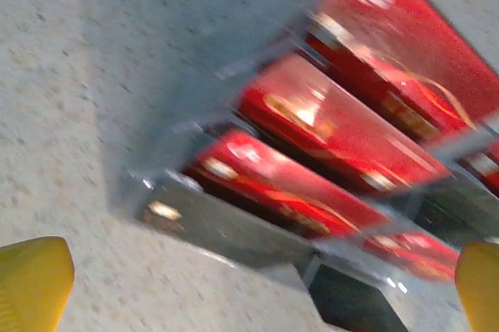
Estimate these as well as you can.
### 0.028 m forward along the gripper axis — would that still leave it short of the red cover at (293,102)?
Yep

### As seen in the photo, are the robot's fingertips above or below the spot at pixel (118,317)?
Above

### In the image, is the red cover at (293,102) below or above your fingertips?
Above

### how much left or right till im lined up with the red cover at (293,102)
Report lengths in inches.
Right: 0.4 in

